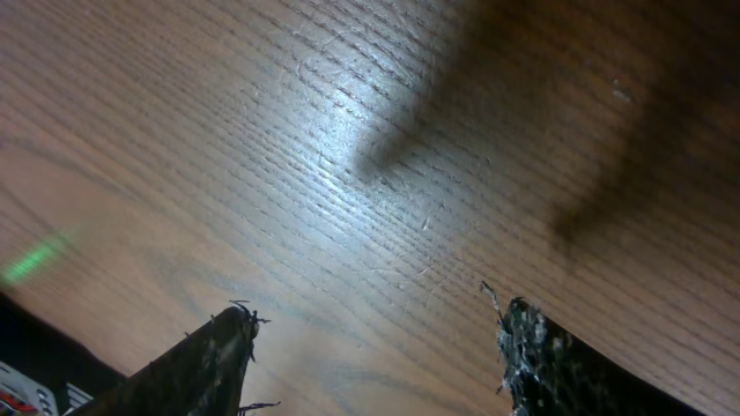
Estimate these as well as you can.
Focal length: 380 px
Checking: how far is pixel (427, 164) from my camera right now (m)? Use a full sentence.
From the viewpoint of this photo, pixel (427, 164) is 0.107 metres away.
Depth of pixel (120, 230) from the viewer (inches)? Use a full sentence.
The range from the camera to pixel (120, 230) is 6.9 inches.
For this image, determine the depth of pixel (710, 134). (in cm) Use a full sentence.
The z-distance from the camera to pixel (710, 134) is 8.1 centimetres.
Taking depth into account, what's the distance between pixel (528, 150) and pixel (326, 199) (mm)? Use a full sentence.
The actual distance between pixel (528, 150) and pixel (326, 199) is close to 63 millimetres.
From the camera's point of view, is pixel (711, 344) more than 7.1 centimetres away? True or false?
True
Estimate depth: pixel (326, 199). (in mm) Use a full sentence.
Relative to the camera, pixel (326, 199) sits at a depth of 125 millimetres.
